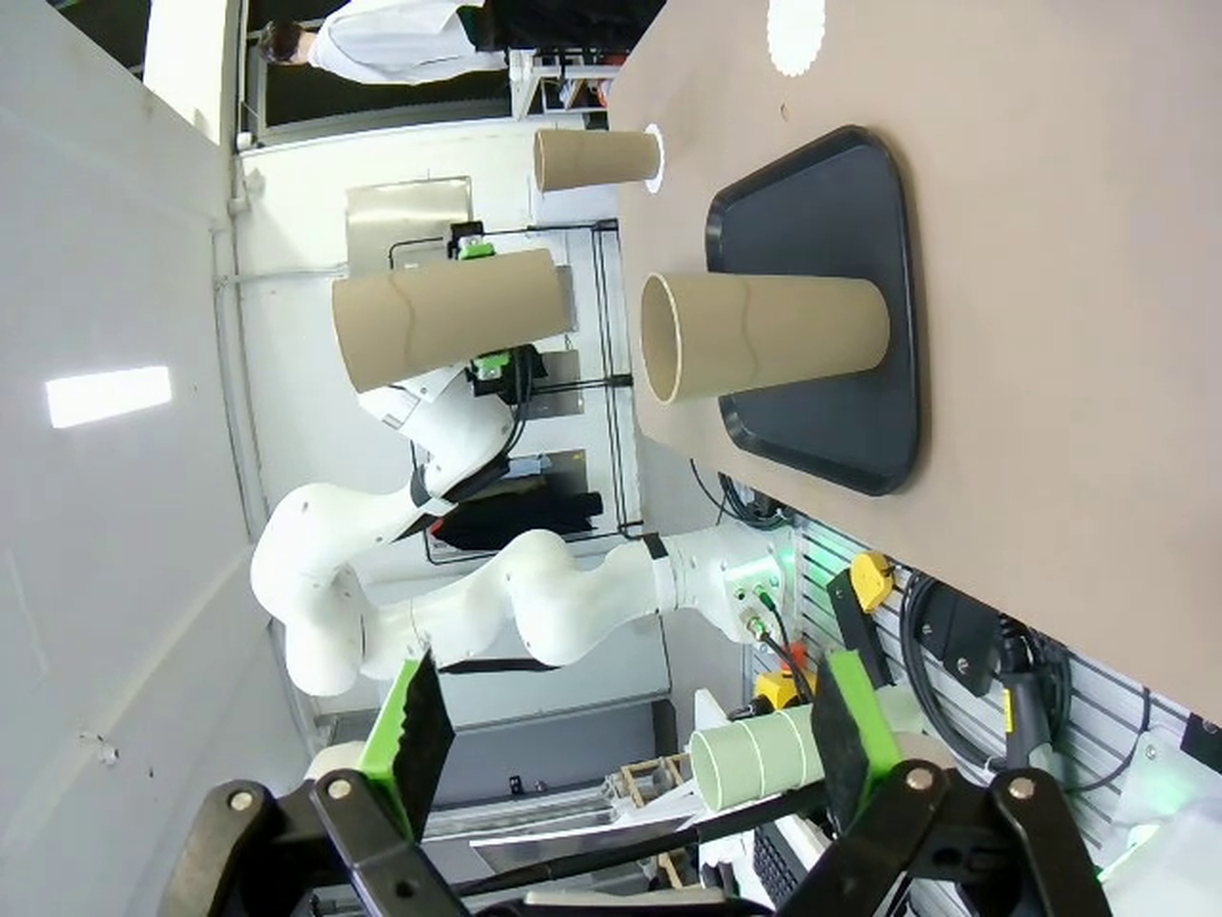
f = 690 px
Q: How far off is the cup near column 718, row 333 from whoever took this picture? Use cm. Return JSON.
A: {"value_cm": 40.3}
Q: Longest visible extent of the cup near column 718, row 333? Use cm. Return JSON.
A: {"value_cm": 17.2}
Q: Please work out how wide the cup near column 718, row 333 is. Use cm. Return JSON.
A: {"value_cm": 7.2}
